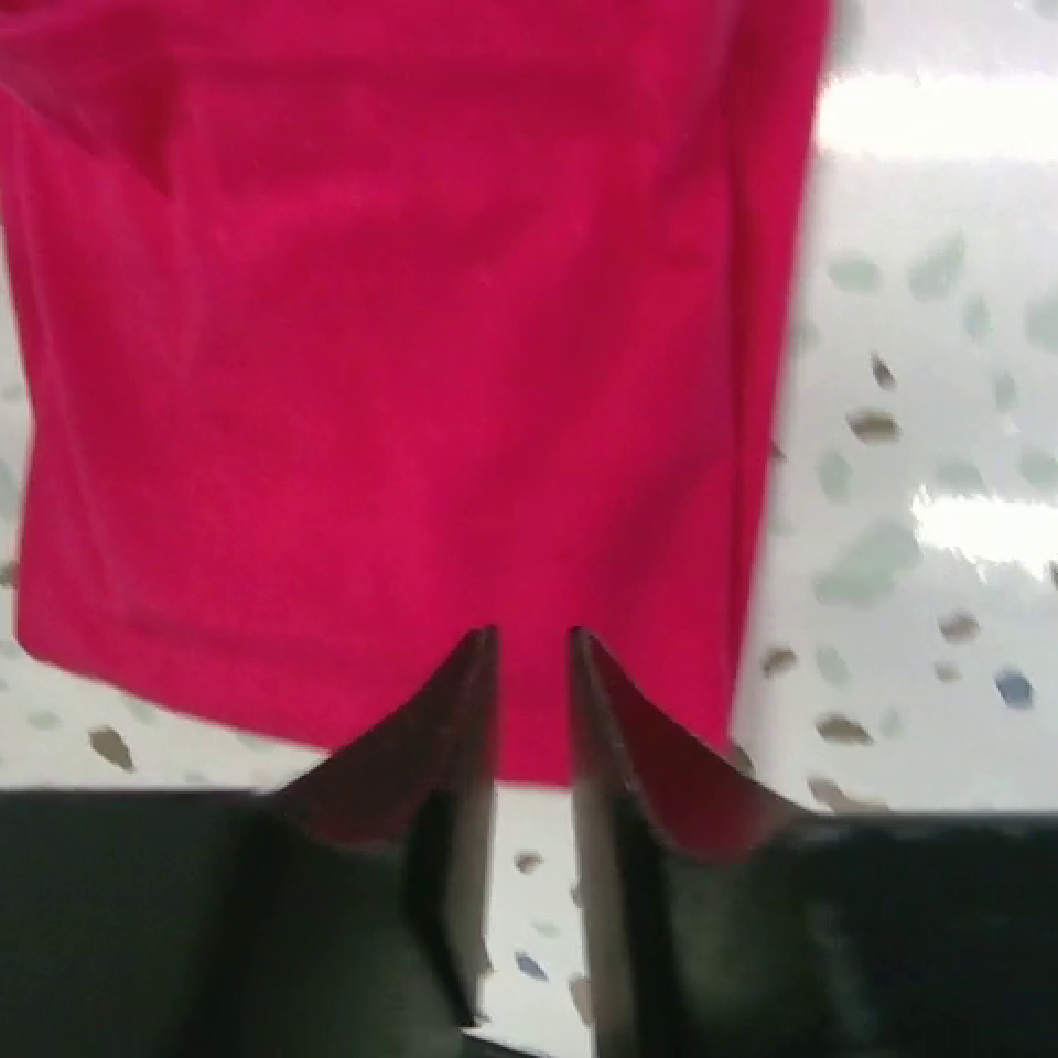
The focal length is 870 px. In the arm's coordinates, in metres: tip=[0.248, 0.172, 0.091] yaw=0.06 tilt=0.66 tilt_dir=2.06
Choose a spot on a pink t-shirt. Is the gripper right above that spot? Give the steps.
Pink t-shirt: at (400, 292)
Where the gripper would land: (622, 536)
Gap right in the picture ≈ -0.053 m
Gap up in the picture ≈ 0.058 m
Picture right, in the arm's axes = (cos(yaw), sin(yaw)) = (cos(0.06), sin(0.06)) = (0.998, 0.060)
Picture up, in the arm's axes = (-sin(yaw), cos(yaw)) = (-0.060, 0.998)
Move = gap right × picture right + gap up × picture up = -0.053 × (0.998, 0.060) + 0.058 × (-0.060, 0.998) = (-0.056, 0.055) m
Goal = tip + move = (0.248, 0.172) + (-0.056, 0.055) = (0.192, 0.227) m
Distance to move = √((-0.056)² + 0.055²) = 0.078 m
Lined up (within 0.02 m)? 0.078 ≥ 0.02, so no
